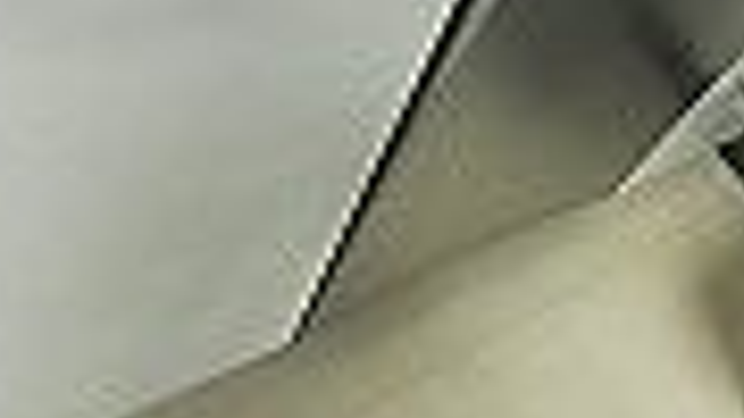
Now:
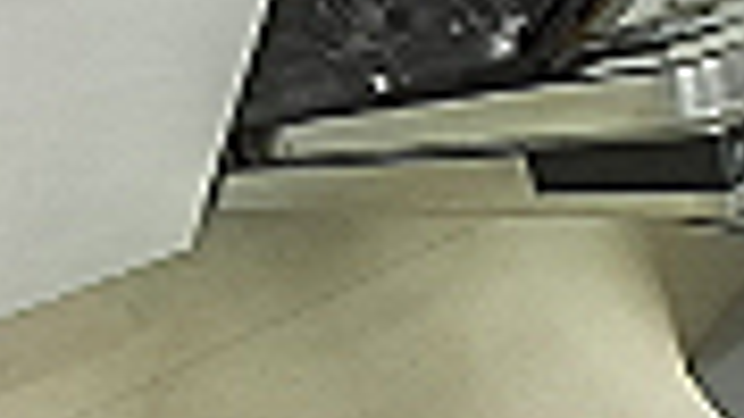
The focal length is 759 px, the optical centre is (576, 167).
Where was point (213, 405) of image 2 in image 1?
out of view
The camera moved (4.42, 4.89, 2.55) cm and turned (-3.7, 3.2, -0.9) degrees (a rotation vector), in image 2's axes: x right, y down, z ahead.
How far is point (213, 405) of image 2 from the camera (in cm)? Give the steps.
In image 1: out of view, so can't triangulate
Depth ≈ 88.8 cm
